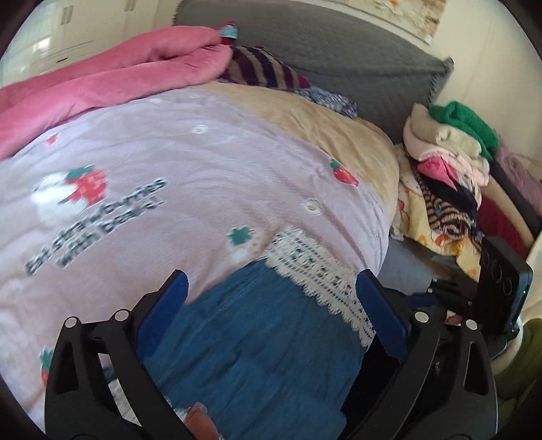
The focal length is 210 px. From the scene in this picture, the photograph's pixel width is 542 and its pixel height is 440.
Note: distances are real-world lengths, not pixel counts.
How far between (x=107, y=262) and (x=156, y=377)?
13.5cm

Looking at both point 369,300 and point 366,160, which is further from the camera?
point 366,160

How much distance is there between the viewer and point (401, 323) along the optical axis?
6.0cm

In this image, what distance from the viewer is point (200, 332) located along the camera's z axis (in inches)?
6.10

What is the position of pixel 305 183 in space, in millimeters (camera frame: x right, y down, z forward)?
(59, -56, 355)

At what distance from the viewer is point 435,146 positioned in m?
0.53

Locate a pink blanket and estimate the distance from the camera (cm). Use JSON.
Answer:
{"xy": [119, 78], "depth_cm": 38.0}

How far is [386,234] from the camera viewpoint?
1.202 ft

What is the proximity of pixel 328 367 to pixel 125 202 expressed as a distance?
1.036ft

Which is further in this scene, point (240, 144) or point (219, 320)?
point (240, 144)

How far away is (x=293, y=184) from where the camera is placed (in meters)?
0.34

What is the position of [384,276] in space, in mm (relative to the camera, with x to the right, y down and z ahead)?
(380, 203, 603)

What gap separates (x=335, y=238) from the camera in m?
0.29

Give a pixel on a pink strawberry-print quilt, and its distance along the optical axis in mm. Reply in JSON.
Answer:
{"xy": [169, 162], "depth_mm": 301}

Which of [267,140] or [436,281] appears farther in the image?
[267,140]

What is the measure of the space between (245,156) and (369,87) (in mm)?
952

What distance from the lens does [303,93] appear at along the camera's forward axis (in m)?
0.86

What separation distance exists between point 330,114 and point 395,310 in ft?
2.87

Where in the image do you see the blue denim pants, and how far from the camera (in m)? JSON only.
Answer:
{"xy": [257, 338], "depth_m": 0.167}

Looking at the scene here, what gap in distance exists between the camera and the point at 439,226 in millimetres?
516
